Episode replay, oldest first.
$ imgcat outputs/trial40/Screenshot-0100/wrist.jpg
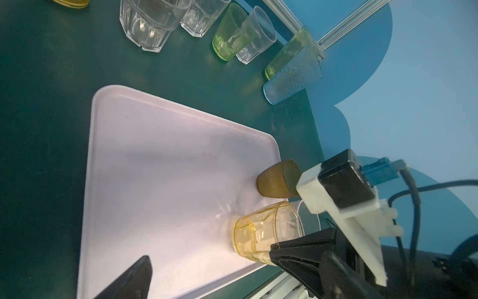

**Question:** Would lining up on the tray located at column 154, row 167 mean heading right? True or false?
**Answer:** False.

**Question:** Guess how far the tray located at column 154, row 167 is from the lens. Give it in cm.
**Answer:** 23.1 cm.

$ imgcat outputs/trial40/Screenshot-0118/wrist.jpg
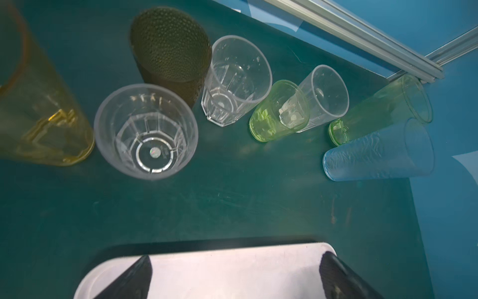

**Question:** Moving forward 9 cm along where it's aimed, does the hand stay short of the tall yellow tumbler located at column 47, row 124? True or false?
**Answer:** False.

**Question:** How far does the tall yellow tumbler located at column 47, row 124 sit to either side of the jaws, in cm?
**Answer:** Left 12.6 cm.

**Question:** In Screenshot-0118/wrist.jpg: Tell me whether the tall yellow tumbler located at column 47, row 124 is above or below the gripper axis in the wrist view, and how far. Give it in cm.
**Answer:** Up 6.0 cm.

